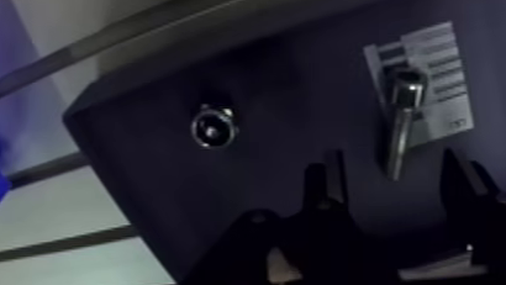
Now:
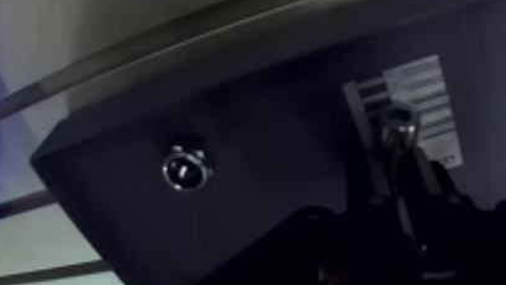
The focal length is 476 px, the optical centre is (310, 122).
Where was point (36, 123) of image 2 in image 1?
[65, 87]
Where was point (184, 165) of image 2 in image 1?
[211, 125]
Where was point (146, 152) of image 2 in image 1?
[174, 113]
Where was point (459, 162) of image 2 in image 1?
[470, 125]
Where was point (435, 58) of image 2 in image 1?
[449, 24]
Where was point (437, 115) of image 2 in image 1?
[451, 78]
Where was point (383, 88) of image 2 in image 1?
[401, 51]
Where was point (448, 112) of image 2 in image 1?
[460, 76]
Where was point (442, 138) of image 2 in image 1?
[455, 101]
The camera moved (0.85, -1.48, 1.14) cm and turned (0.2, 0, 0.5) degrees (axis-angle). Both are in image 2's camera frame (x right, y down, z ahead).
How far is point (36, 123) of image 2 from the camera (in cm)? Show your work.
Match in image 1: (65, 87)
Lens distortion: too large to triangulate
Depth by eye ≈ 18.5 cm
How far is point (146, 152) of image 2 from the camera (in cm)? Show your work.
Match in image 1: (174, 113)
Lens distortion: too large to triangulate
Depth by eye ≈ 18.2 cm
